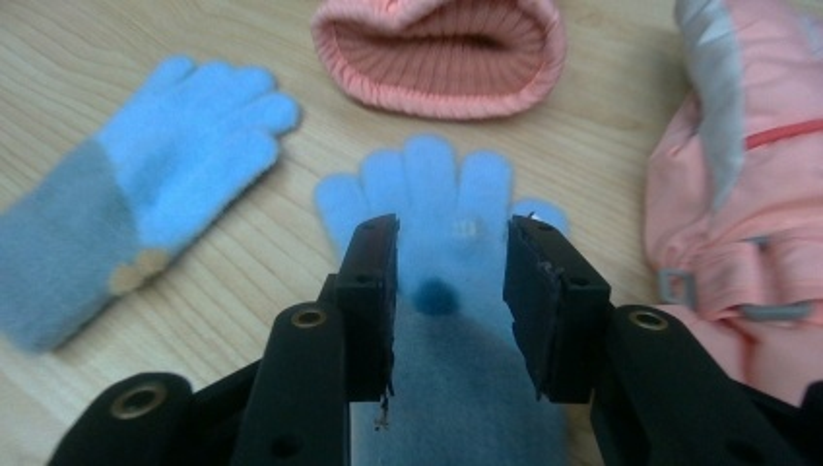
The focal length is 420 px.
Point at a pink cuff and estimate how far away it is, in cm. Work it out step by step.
Pixel: (435, 59)
Opposite edges: (321, 60), (563, 60)
Span in the image = 563 - 321 = 242 px
Physical span ≈ 9.6 cm
Depth = focal length · physical span / span in the image = 420 · 9.6 / 242 = 16.7 cm
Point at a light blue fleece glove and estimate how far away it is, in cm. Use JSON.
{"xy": [132, 195], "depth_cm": 15.4}
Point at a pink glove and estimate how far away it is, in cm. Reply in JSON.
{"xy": [736, 166], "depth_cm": 11.8}
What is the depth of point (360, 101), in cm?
19.1
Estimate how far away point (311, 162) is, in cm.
17.5
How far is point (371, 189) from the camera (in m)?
0.160
